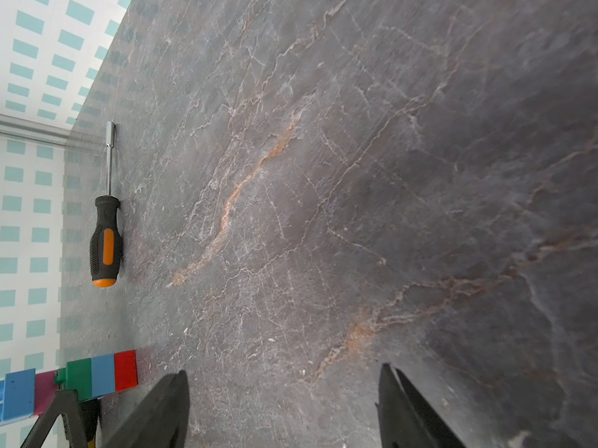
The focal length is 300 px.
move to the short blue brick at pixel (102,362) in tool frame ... left: 16 cm, then down: 14 cm, then forward: 13 cm
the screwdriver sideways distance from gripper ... left: 19 cm
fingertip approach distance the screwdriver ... 23 cm
